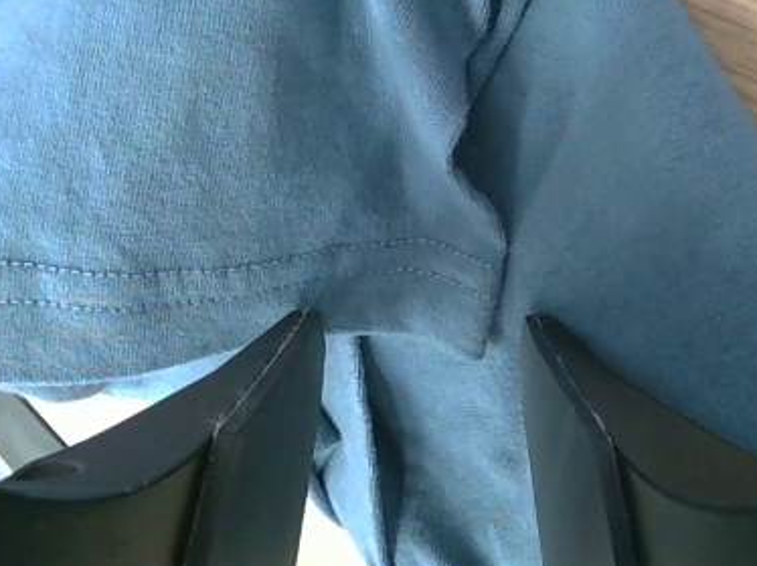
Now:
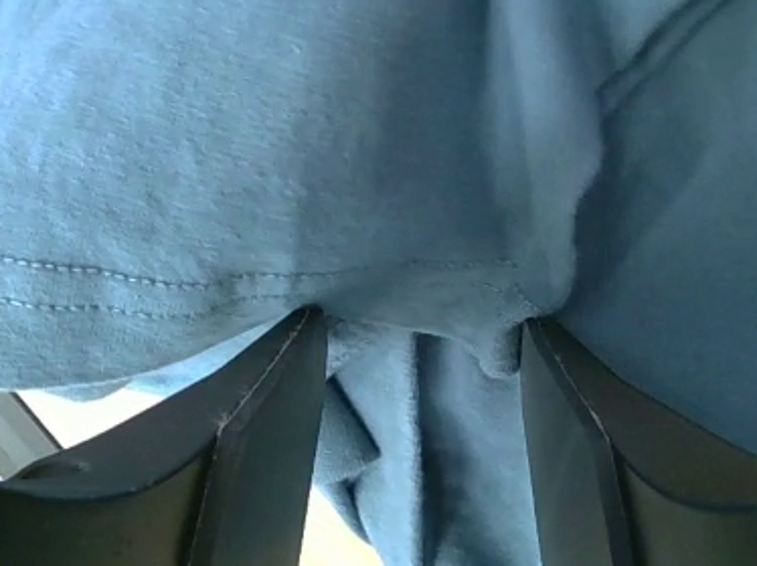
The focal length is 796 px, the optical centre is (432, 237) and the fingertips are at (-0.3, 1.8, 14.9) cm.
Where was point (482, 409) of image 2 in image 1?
[429, 385]
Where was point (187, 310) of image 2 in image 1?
[114, 302]
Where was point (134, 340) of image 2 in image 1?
[70, 335]
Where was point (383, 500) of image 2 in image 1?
[347, 480]
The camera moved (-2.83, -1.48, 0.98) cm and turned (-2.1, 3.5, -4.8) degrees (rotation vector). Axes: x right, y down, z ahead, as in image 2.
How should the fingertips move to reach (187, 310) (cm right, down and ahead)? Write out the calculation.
In image 1: (114, 302)
Lens distortion: small
With the camera's turn undone = (114, 302) rotated by (2.1, -3.5, 4.8) degrees = (54, 245)
Parallax in x = 54 − 187 = -133 px
Pixels from centre = 54 − 432 = -378 px
Depth = (focal length × move right − pixels from centre × move ahead) / parallax = (796 × (-2.83) − (-378) × 0.98) / (-133) = (-2252.68 − (-370.44)) / (-133) = -1882.24 / (-133) = 14.2 cm
Right of the camera = (x − centre x) × depth / focal length = (187 − 432) × 14.2 / 796 = -4.4 cm
Down from the camera = (y − centre y) × depth / focal length = (310 − 237) × 14.2 / 796 = 1.3 cm
Offset = (right, down, depth) − fingertips = (-4.4, 1.3, 14.2) − (-0.3, 1.8, 14.9) = (-4.1, -0.5, -0.7) cm
Between the fingers? maybe
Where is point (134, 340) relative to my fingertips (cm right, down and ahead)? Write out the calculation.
In image 1: (70, 335)
Lens distortion: small
With the camera's turn undone = (70, 335) rotated by (2.1, -3.5, 4.8) degrees = (5, 275)
Parallax in x = 5 − 134 = -129 px
Pixels from centre = 5 − 432 = -427 px
Depth = (focal length × move right − pixels from centre × move ahead) / parallax = (796 × (-2.83) − (-427) × 0.98) / (-129) = (-2252.68 − (-418.46)) / (-129) = -1834.22 / (-129) = 14.2 cm
Right of the camera = (x − centre x) × depth / focal length = (134 − 432) × 14.2 / 796 = -5.3 cm
Down from the camera = (y − centre y) × depth / focal length = (340 − 237) × 14.2 / 796 = 1.8 cm
Offset = (right, down, depth) − fingertips = (-5.3, 1.8, 14.2) − (-0.3, 1.8, 14.9) = (-5.0, 0.0, -0.7) cm
Between the fingers? no
